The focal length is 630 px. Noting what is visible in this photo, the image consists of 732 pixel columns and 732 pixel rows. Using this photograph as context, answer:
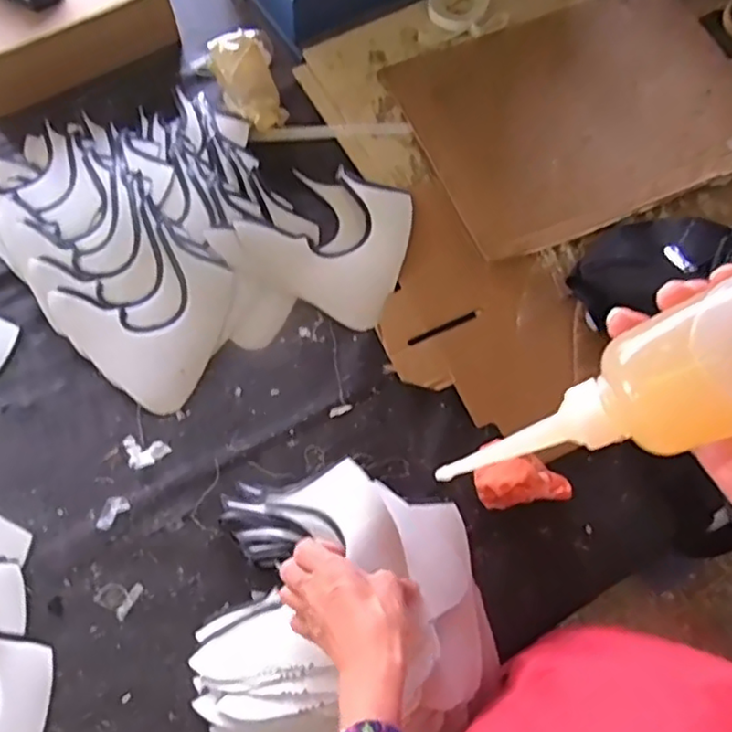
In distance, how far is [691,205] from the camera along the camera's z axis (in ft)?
2.496

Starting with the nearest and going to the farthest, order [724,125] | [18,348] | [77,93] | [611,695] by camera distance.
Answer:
1. [611,695]
2. [18,348]
3. [724,125]
4. [77,93]

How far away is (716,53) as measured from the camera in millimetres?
855

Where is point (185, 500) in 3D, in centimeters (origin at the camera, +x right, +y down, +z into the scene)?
(-18.1, 13.5, 63.5)

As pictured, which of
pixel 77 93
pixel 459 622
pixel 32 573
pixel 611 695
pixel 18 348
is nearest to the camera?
pixel 611 695

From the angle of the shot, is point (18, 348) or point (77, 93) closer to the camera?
point (18, 348)

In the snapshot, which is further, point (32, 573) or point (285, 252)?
point (285, 252)

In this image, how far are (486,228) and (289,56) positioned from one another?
389 millimetres

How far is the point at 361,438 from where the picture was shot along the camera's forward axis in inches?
25.86

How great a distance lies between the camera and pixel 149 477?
64.4 centimetres

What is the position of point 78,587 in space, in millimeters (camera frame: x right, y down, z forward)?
(-277, 213, 607)

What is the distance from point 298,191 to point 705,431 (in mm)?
614

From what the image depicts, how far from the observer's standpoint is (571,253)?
2.408 feet

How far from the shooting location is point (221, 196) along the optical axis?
2.423ft

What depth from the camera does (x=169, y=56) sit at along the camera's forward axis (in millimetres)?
884

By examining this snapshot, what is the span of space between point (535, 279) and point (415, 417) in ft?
0.690

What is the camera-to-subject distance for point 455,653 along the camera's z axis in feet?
1.756

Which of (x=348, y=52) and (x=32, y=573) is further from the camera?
(x=348, y=52)

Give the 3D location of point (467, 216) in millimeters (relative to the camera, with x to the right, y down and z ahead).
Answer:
(116, -171, 729)

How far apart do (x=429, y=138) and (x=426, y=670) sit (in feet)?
1.916

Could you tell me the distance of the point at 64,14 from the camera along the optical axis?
791mm

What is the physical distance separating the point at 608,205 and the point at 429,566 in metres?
0.466

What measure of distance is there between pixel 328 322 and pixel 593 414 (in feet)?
1.503
